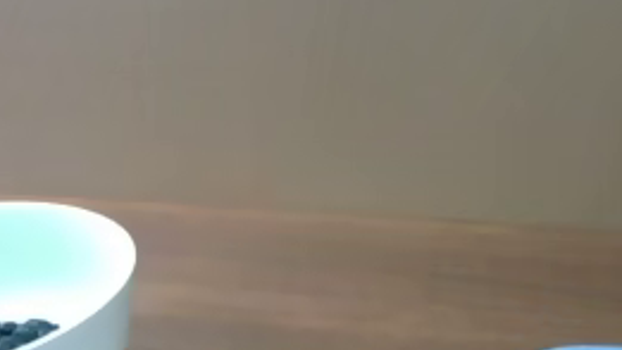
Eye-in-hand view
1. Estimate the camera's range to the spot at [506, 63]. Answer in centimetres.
About 57.1 cm.
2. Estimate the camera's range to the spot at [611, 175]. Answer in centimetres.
The spot at [611, 175] sits about 57.8 cm away.
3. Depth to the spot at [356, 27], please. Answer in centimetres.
Its depth is about 59.4 cm.
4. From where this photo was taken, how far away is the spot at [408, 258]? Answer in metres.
Roughly 0.560 m.
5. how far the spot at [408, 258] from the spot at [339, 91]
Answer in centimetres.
Around 14.5 cm.
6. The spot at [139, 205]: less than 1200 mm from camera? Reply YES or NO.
YES
